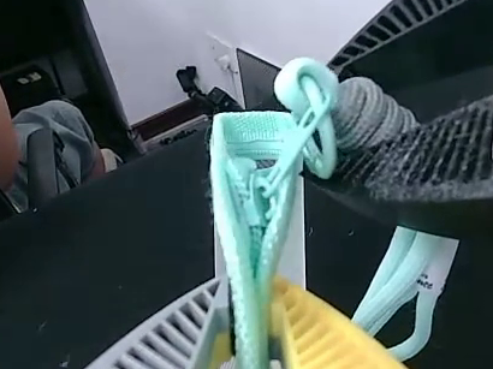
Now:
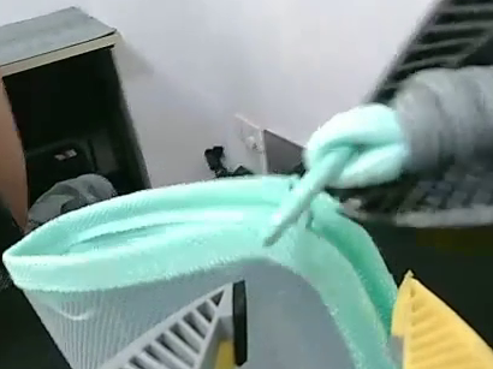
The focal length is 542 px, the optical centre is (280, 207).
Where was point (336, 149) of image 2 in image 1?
moved
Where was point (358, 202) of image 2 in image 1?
moved
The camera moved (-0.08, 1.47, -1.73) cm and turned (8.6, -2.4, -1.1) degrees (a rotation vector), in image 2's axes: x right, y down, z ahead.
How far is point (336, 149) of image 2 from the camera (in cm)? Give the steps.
Match in image 1: it moved, so can't triangulate
Depth ≈ 10.5 cm
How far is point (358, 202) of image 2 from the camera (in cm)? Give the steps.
Match in image 1: it moved, so can't triangulate
Depth ≈ 11.2 cm
